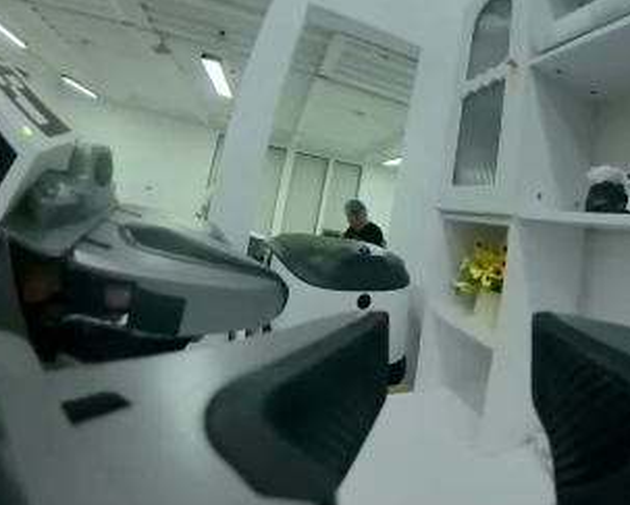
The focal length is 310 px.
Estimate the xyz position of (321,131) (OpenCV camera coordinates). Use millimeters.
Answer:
(21, -1979, 5166)

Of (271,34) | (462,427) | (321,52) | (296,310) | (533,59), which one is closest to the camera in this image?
(533,59)

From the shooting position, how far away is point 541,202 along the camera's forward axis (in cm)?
48.7

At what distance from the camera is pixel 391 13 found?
63.32 inches

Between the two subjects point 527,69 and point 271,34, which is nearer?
point 527,69

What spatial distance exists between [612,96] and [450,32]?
118.7 cm

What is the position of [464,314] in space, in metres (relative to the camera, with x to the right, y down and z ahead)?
(0.342, 0.165, 0.715)

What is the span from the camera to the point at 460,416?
0.705 meters

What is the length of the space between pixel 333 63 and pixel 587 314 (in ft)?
9.138

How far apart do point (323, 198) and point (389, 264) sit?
4.915 meters

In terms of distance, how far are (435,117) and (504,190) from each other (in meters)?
1.021

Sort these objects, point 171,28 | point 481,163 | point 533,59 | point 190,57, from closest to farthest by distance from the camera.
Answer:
point 533,59
point 481,163
point 171,28
point 190,57

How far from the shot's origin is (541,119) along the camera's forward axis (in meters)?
0.460

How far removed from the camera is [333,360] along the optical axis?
0.293 feet

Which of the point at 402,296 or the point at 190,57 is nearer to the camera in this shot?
the point at 402,296

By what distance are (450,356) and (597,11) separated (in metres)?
0.869

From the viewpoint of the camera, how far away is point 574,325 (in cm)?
6.9

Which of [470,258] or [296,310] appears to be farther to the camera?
[296,310]

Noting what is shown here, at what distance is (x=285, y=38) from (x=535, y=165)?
5.466 feet

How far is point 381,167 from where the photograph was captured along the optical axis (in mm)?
5617

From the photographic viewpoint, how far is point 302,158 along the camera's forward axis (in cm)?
589.3

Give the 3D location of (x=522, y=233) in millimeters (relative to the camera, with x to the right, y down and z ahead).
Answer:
(369, -17, 492)

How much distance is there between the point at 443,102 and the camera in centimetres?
126.9
